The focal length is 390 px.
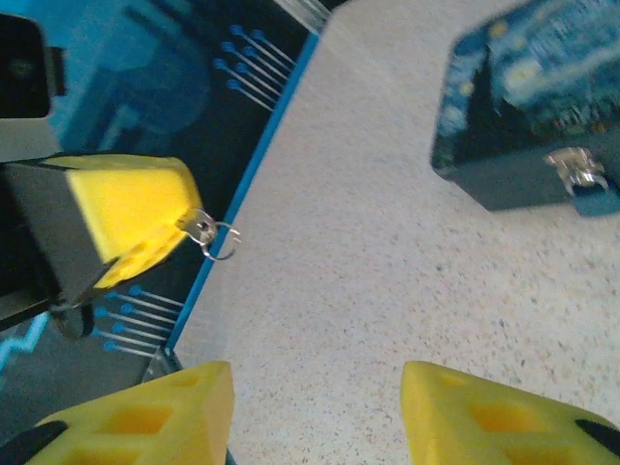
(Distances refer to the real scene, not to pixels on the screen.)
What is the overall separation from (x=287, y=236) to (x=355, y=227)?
0.435 ft

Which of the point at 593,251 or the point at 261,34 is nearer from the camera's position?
the point at 593,251

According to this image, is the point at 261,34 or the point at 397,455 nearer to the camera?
the point at 397,455

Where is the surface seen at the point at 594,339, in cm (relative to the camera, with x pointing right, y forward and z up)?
(16.8, 22.6, -6.3)

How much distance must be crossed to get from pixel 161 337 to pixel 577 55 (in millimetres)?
757

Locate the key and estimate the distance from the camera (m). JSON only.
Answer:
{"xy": [200, 229], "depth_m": 0.148}

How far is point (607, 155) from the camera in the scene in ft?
0.684

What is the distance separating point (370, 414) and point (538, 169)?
0.229 metres

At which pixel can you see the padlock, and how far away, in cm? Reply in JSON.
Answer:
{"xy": [587, 184], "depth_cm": 23.2}

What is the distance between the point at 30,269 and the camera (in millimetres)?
164

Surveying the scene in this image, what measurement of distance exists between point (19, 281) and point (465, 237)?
0.299m

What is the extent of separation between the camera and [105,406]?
0.069 metres

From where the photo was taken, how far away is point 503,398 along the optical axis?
0.232 ft

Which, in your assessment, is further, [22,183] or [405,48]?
[405,48]

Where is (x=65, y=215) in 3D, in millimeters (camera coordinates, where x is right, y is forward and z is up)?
(-89, 140, 6)

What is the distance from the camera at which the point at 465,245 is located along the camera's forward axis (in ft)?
1.047

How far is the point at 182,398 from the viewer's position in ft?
0.236

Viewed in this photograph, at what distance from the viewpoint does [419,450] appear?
0.081 m

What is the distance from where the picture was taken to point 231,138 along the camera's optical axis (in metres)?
0.768
